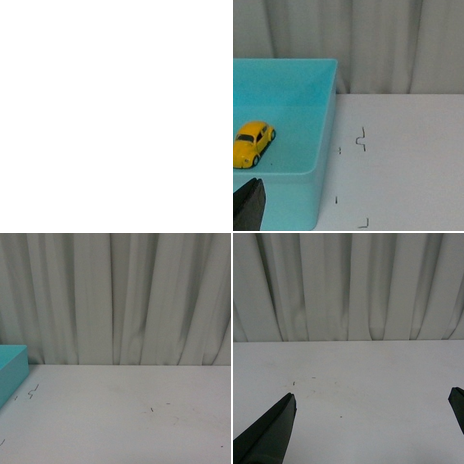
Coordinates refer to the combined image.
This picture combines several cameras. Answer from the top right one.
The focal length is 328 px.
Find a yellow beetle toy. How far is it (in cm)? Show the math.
Pixel: (249, 145)
Edge pixels: (235, 137), (261, 152)
Apparent size = √((261 - 235)² + (152 - 137)²) = 30 px
Physical size ≈ 4.4 cm
Distance from the camera = focal length · physical size / apparent size = 328 · 4.4 / 30 = 48.1 cm
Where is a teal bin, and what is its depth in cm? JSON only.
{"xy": [296, 193], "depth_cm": 34.3}
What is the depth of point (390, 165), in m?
0.50
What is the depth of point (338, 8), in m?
0.57
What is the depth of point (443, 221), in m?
0.41
